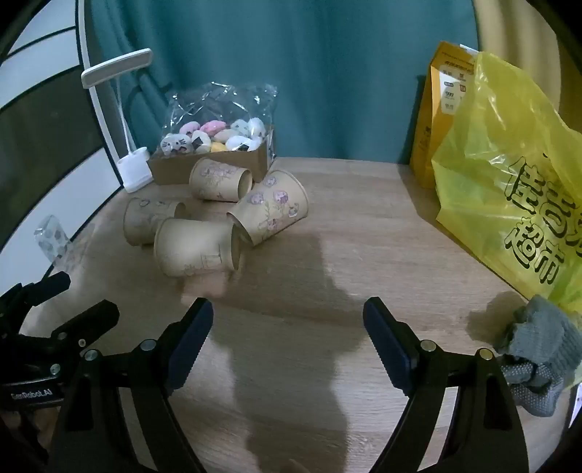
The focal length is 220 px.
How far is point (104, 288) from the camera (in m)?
0.24
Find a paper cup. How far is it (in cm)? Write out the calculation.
Location: (277, 202)
Edge pixels: (238, 227), (301, 185)
Apparent size = sqrt((301 - 238)^2 + (227 - 185)^2) = 76 px
Actual size: about 8.8 cm
Distance = focal length * actual size / apparent size = 220 * 8.8 / 76 = 25.5 cm
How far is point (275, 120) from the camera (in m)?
0.41
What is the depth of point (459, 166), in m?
0.21
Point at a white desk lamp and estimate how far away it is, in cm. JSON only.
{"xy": [134, 170], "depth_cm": 44.0}
